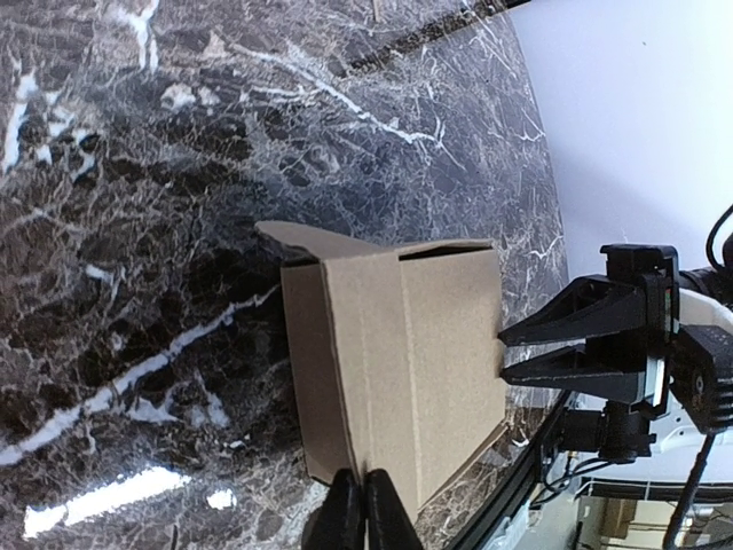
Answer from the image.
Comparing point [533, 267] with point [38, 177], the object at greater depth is point [533, 267].
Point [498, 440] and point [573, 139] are 55 cm apart.
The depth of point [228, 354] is 16 cm.
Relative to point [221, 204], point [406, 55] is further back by 12 cm.
